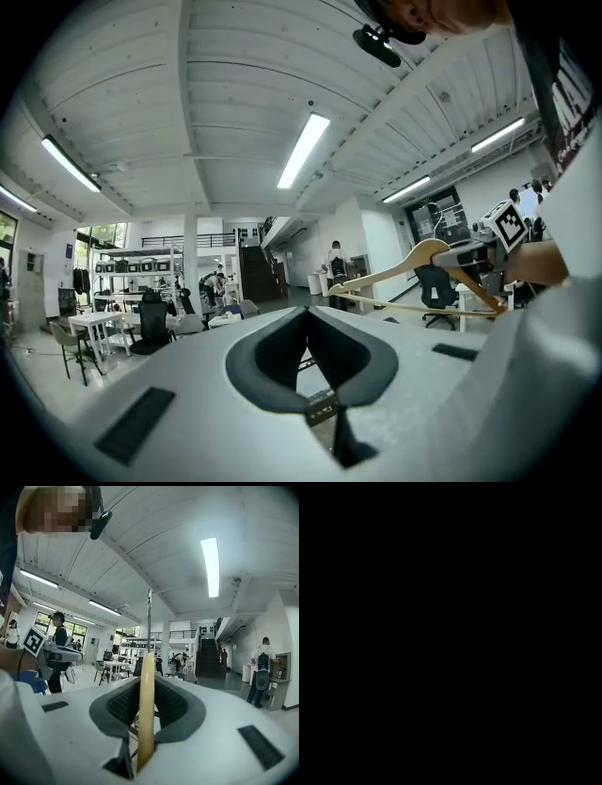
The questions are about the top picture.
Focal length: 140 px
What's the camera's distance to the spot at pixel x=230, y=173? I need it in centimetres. 199.9 centimetres
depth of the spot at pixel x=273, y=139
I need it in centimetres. 154.4 centimetres
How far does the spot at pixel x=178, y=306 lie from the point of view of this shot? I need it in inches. 71.1 inches
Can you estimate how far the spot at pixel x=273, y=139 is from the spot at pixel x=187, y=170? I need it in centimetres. 136.8 centimetres
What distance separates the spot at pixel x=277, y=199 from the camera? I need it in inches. 122.4 inches
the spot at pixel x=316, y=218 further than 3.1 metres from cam Yes
